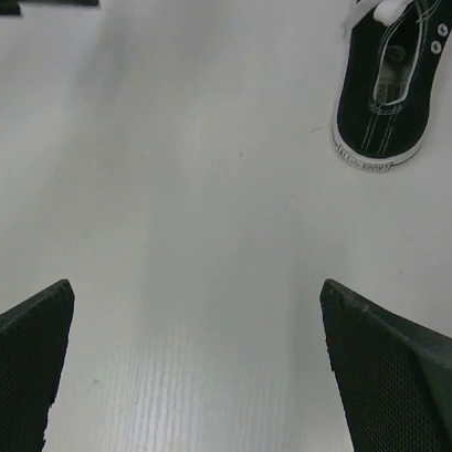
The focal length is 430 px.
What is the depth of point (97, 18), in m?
0.45
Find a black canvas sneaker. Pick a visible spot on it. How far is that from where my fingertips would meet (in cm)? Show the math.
Where the fingertips would meet: at (194, 291), depth ≈ 14.9 cm
Black canvas sneaker: at (414, 3), depth ≈ 27.3 cm
Forward = object depth - fingertip depth = 27.3 - 14.9 = 12.4 cm
Right of the fingertips ≈ 13.9 cm
Down from the fingertips ≈ -16.6 cm
Straight-line distance = √(forward² + right² + down²) = √(12.4² + 13.9² + (-16.6)²) = 25.0 cm
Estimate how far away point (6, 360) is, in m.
0.10
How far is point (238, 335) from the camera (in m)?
0.30
